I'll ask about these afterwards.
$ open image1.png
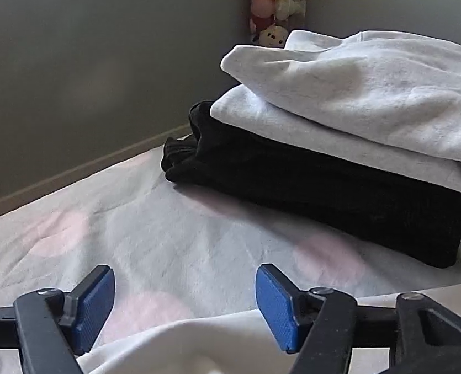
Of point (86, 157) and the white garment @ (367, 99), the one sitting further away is point (86, 157).
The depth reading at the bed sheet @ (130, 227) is 0.38 metres.
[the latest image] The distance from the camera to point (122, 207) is 0.41 metres.
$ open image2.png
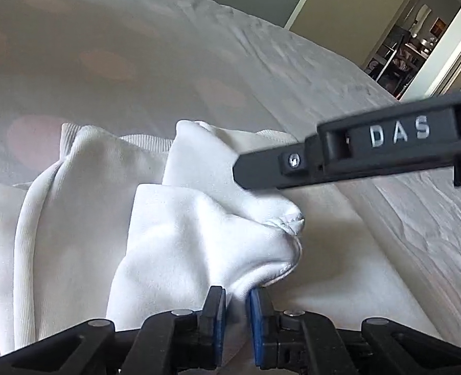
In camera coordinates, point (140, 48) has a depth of 0.46 metres.
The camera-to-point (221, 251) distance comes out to 0.15 metres.
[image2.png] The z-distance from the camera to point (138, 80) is 0.39 metres.
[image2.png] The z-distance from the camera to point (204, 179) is 0.19 metres.
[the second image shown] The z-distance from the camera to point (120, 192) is 0.19 metres.
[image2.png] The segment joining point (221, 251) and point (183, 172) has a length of 0.05 metres.
